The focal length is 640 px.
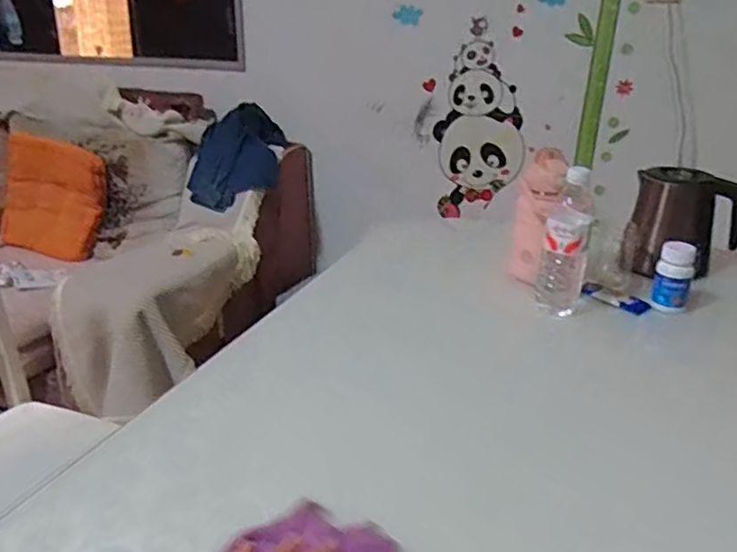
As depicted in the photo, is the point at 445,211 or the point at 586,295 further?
the point at 445,211

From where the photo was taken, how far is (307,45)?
84.17 inches

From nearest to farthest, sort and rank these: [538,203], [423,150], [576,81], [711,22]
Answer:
1. [538,203]
2. [711,22]
3. [576,81]
4. [423,150]

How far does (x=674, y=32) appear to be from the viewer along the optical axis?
1665 millimetres

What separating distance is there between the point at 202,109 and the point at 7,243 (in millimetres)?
961

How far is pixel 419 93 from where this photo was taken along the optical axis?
203.6 centimetres

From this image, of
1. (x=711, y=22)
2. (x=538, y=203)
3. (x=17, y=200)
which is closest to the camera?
(x=538, y=203)

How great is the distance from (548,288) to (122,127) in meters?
1.770

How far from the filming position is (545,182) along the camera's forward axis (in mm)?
1059

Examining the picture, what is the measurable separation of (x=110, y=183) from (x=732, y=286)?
1872mm

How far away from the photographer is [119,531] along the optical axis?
0.582m

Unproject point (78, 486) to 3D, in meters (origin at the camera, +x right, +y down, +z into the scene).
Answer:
(-0.290, 0.210, 0.637)

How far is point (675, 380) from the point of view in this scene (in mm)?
1016

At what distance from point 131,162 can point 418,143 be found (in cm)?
99.2

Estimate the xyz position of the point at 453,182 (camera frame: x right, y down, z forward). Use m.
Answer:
(0.270, -0.298, 2.065)

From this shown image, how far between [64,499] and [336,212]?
5.596 ft

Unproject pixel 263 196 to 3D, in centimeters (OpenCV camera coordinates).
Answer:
(-34.0, -25.9, 207.7)

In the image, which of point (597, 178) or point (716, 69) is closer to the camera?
point (716, 69)

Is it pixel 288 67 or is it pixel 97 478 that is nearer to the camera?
pixel 97 478

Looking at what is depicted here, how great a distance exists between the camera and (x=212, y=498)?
2.034 ft

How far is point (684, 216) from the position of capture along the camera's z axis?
1.133 m

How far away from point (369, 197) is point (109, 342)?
3.136 ft

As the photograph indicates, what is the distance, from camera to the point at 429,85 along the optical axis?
6.596ft
